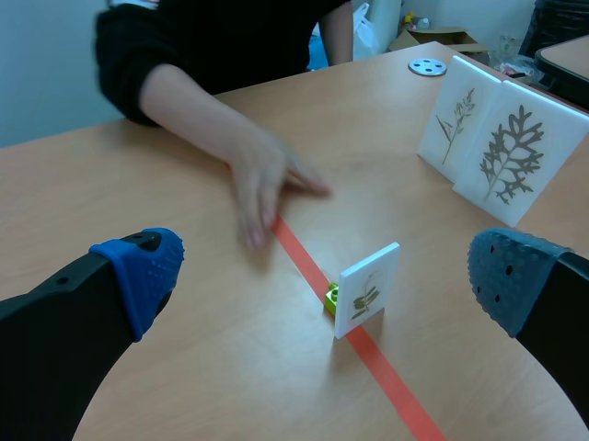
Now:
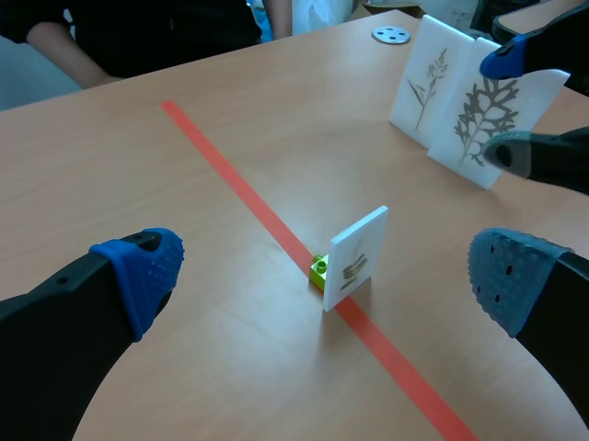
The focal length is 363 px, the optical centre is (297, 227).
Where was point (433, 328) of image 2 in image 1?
[441, 364]
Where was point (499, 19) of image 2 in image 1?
[541, 52]
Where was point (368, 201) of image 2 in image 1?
[389, 233]
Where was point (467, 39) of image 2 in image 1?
[494, 80]
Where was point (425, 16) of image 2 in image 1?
[455, 57]
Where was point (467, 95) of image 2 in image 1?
[493, 134]
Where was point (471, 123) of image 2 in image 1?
[496, 161]
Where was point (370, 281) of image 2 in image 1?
[383, 312]
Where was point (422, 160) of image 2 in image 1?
[447, 194]
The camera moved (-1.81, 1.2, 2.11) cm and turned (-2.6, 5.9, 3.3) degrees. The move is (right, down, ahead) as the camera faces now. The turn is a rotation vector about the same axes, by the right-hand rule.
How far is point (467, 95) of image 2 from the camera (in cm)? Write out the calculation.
Match in image 1: (493, 134)
Lens distortion: small
With the camera's turn undone = (493, 134) rotated by (2.6, -5.9, -3.3) degrees = (443, 111)
Shift in x = 443 − 467 = -24 px
Pixels from centre = 443 − 297 = 146 px
Depth = (focal length × move right − pixels from centre × move ahead) ÷ shift = (363 × (-1.81) − 146 × 2.11) ÷ (-24) = (-657.03 − 308.06) ÷ (-24) = -965.09 ÷ (-24) = 40.2 cm
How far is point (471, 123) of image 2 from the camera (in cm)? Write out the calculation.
Match in image 1: (496, 161)
Lens distortion: small
With the camera's turn undone = (496, 161) rotated by (2.6, -5.9, -3.3) degrees = (447, 138)
Shift in x = 447 − 471 = -24 px
Pixels from centre = 447 − 297 = 150 px
Depth = (focal length × move right − pixels from centre × move ahead) ÷ shift = (363 × (-1.81) − 150 × 2.11) ÷ (-24) = (-657.03 − 316.5) ÷ (-24) = -973.53 ÷ (-24) = 40.6 cm
